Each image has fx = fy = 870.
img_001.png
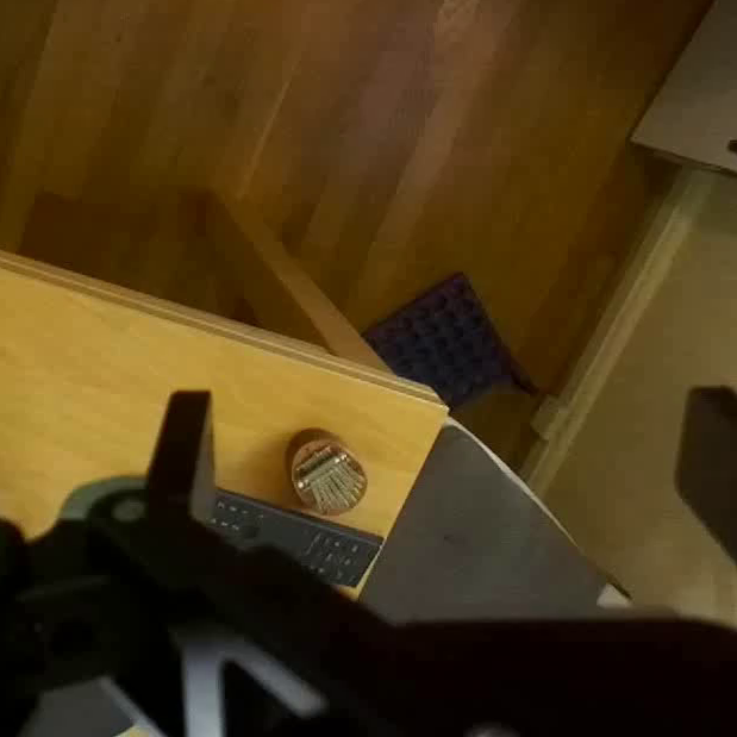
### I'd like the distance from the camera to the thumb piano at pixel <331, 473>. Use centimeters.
59.9 centimeters

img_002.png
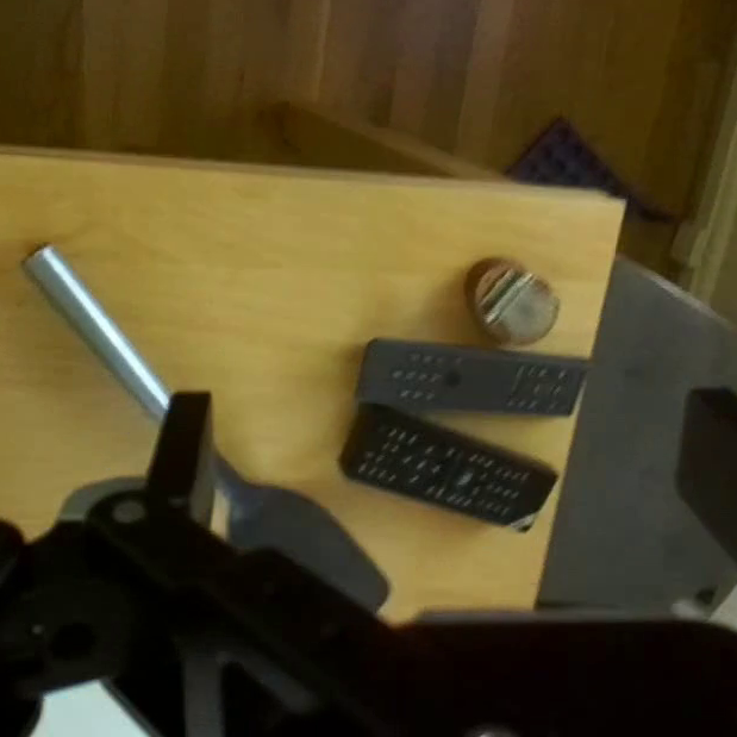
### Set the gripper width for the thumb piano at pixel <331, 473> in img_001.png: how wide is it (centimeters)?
4.5 centimeters

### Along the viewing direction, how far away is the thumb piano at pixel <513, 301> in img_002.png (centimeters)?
55.1 centimeters

